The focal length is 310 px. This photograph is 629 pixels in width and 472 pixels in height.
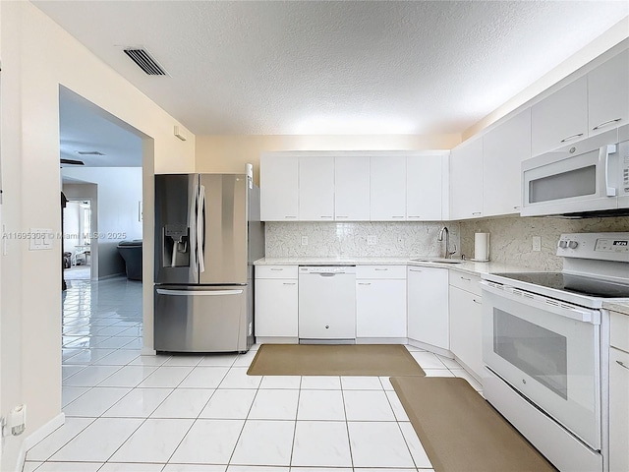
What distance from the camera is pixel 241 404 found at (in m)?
2.20

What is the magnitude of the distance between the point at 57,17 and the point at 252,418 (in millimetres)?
2751

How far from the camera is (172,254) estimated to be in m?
3.06

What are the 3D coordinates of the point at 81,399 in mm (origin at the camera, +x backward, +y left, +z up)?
(-2270, 1690, -1185)

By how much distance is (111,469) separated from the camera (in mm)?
1592

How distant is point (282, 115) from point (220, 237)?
1.49 m

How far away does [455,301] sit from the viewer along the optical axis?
9.42ft

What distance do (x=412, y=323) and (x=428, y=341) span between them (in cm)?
24

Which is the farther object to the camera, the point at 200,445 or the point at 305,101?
the point at 305,101

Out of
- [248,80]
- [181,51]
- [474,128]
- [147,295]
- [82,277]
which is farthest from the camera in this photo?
[82,277]

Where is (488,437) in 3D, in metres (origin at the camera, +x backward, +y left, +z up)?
(-1.84, -1.02, -1.18)

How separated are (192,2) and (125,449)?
2532 mm

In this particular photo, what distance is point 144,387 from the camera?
2.46 metres

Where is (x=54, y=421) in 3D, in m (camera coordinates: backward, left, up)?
(-1.92, 1.59, -1.13)

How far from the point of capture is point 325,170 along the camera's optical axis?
146 inches

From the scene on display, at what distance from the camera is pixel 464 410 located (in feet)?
6.95

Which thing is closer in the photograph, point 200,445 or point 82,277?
point 200,445

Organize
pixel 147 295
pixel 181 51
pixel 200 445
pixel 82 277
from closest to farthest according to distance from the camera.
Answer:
pixel 200 445, pixel 181 51, pixel 147 295, pixel 82 277

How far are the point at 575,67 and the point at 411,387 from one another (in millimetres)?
2650

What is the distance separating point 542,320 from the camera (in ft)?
5.42

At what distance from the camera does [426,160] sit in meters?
3.68

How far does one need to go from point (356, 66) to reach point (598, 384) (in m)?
2.40
